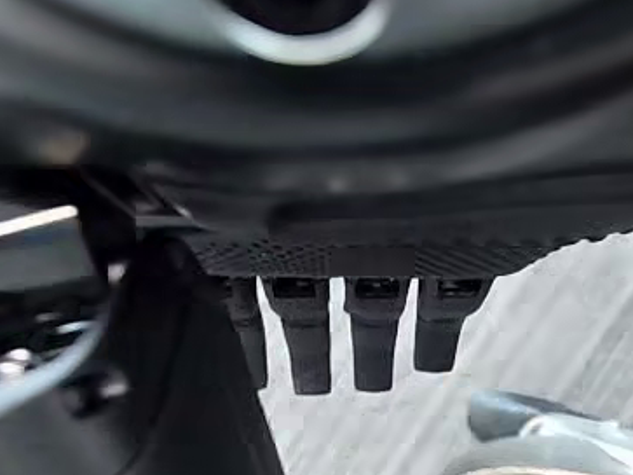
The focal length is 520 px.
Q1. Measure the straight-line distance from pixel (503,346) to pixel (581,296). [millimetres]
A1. 104 millimetres

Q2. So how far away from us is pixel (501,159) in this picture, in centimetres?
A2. 6.1 centimetres

